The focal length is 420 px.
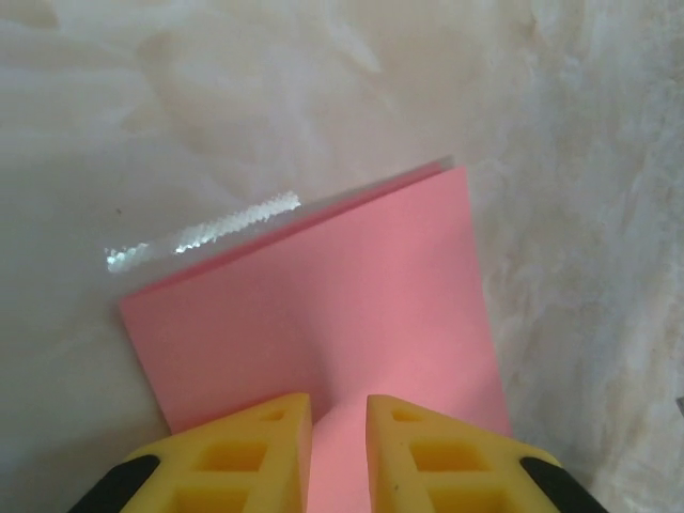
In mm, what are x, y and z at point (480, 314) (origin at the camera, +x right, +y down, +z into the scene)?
(47, 18, 136)

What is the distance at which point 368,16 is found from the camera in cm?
10.3

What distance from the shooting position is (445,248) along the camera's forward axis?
124mm

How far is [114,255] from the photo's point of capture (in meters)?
0.07

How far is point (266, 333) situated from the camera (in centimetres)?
8.9

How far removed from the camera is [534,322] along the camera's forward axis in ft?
0.52

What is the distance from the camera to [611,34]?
0.19 meters

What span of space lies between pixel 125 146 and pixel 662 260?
285 millimetres

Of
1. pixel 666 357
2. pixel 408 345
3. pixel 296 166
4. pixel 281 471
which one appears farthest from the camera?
pixel 666 357

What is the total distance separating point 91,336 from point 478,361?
0.11 metres

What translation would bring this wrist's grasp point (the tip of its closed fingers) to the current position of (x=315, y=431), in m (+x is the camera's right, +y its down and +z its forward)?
(-0.005, 0.005, 0.004)

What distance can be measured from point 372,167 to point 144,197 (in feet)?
0.18

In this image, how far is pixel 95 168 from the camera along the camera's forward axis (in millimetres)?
69

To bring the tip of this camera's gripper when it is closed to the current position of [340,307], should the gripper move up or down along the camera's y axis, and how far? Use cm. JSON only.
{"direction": "up", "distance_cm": 2.3}

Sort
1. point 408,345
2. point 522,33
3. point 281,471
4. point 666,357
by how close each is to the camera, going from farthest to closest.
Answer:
1. point 666,357
2. point 522,33
3. point 408,345
4. point 281,471

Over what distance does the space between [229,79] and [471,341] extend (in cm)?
10.2

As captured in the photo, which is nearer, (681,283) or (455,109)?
(455,109)

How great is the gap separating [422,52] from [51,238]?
10.0cm

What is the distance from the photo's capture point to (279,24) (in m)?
0.09

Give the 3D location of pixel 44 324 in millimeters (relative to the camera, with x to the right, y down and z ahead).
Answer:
(-45, 10, 65)

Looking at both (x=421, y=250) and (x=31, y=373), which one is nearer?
(x=31, y=373)

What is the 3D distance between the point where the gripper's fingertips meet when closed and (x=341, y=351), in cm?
1.4

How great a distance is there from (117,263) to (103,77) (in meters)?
0.03

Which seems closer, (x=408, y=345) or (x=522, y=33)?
(x=408, y=345)

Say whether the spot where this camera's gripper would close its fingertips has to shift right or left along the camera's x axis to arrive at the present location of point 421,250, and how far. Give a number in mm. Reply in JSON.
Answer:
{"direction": "right", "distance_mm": 23}

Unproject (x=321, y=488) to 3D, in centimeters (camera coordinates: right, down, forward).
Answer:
(-0.3, 5.4, 9.9)

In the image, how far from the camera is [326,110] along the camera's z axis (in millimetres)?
96
